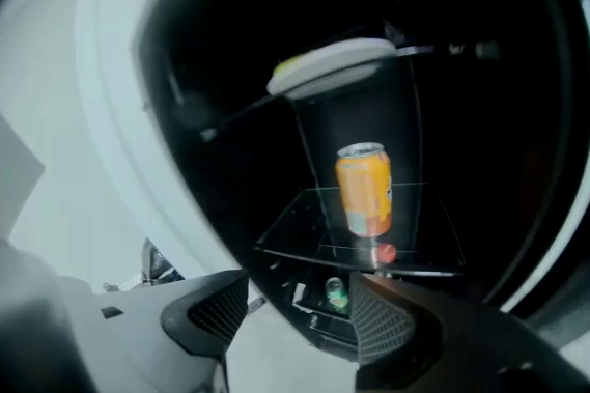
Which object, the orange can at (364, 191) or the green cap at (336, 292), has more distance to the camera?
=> green cap
